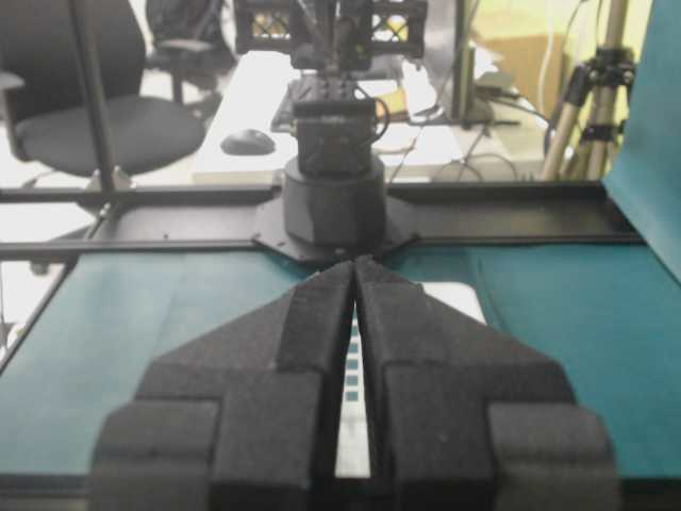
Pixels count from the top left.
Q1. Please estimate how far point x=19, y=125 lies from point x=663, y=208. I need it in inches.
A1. 66.2

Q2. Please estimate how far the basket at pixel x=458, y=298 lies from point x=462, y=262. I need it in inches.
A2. 3.0

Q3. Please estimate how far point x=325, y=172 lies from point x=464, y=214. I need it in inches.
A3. 9.6

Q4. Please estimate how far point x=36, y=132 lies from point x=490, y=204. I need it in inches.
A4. 54.8

